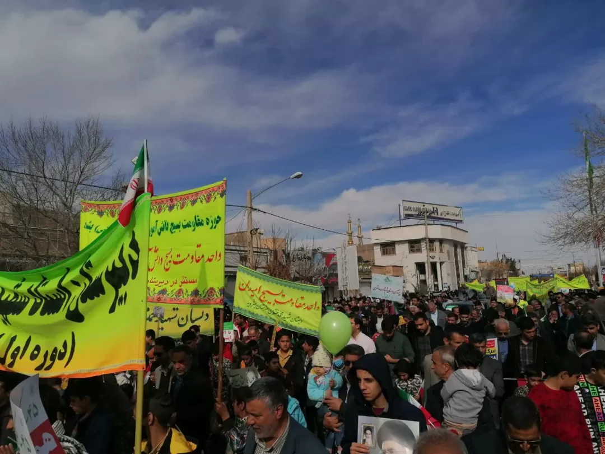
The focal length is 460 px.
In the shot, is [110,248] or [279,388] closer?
[279,388]

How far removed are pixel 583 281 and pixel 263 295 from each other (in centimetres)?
1891

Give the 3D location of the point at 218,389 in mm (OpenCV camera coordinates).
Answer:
(-848, 1648, 4680)

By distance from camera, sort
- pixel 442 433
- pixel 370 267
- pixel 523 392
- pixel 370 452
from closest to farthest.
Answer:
pixel 442 433
pixel 370 452
pixel 523 392
pixel 370 267

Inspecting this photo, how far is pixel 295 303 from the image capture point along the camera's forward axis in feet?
25.6

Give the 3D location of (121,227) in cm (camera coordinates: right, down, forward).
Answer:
(-140, 0, 357)

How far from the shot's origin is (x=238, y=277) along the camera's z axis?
783 centimetres

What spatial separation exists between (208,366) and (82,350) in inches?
120

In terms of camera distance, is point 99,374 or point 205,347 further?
point 205,347

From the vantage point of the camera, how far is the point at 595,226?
1517cm

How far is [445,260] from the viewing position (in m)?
59.8

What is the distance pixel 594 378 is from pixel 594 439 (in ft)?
1.63

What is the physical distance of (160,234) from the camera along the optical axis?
6332 millimetres

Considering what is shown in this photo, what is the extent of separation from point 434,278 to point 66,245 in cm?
4938

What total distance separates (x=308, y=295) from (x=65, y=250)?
48.1 feet

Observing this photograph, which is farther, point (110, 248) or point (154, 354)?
point (154, 354)

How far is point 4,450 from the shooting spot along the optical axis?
2.86 metres

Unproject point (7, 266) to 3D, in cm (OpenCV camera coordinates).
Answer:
(-1117, 150, 1750)

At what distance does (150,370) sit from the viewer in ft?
22.0

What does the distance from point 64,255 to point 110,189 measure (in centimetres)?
347

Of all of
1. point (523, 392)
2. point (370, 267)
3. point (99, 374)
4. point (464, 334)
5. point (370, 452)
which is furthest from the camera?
point (370, 267)

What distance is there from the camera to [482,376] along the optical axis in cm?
396

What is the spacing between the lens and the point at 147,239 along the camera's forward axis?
340 cm
